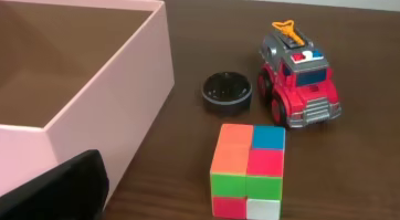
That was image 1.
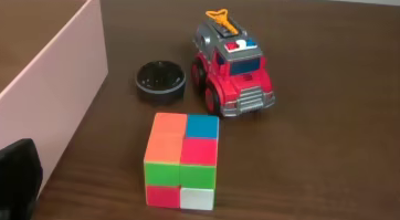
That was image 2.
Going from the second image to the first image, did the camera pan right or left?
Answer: left
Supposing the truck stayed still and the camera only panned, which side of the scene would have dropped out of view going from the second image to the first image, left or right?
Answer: right
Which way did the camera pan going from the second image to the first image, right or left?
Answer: left
